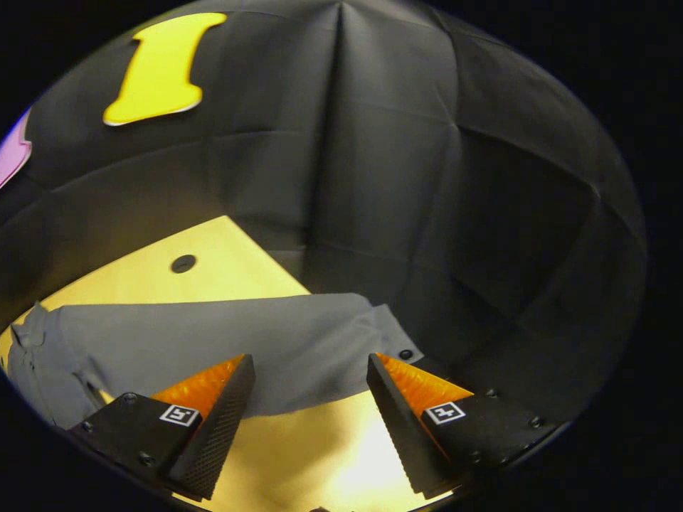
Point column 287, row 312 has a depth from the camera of 284 millimeters.
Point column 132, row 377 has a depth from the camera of 149 millimeters.
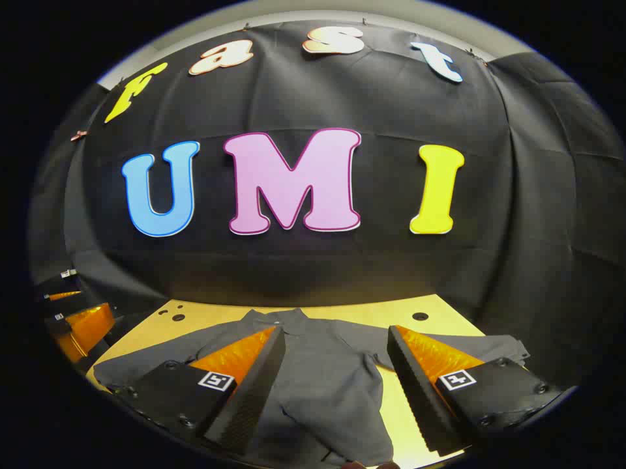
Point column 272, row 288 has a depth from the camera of 684 millimeters.
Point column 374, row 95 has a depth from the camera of 471 millimeters.
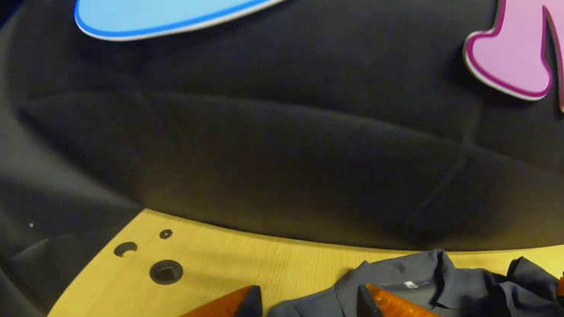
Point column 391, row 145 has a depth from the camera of 213 millimeters.
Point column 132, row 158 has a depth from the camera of 292 millimeters.
